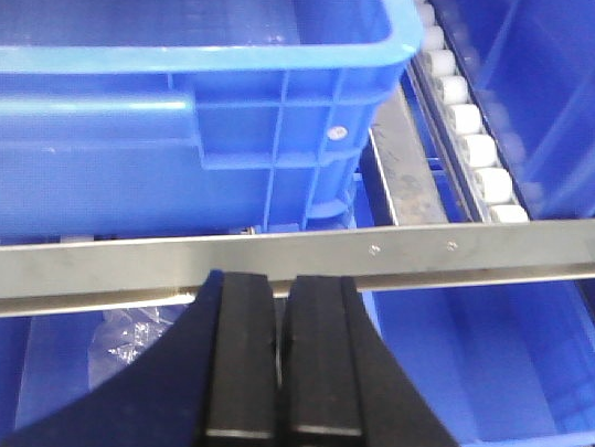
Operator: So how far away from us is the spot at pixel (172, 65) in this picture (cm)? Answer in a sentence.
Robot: The distance between the lens and the spot at pixel (172, 65) is 22.8 cm.
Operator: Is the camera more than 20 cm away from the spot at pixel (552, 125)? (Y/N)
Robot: Y
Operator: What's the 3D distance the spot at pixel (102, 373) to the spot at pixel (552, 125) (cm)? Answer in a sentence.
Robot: As the crow flies, the spot at pixel (102, 373) to the spot at pixel (552, 125) is 64.9 cm.
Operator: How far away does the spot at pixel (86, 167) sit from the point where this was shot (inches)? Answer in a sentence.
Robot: In camera coordinates, the spot at pixel (86, 167) has a depth of 11.4 in.
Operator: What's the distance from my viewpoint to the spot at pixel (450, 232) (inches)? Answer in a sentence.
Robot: The spot at pixel (450, 232) appears at a camera distance of 15.2 in.
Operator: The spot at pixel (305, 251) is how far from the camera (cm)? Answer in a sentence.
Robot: Along the camera's viewing axis, the spot at pixel (305, 251) is 37.8 cm out.
